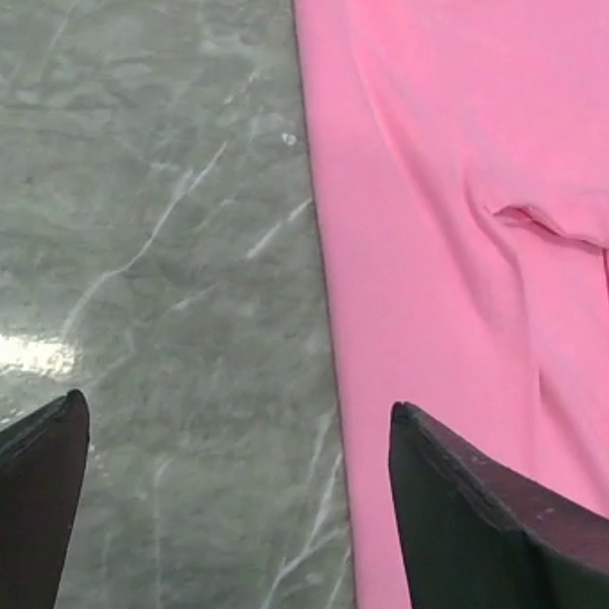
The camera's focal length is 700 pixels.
**Question:** Should you shift left or right to be lined up with the pink cloth near (491, 42)? Answer in a sentence.
**Answer:** I'm going with right.

**Question:** How far does the TCP still need to travel forward to reach the level of the pink cloth near (491, 42)? Tell me briefly.
**Answer:** Close to 0.297 meters.

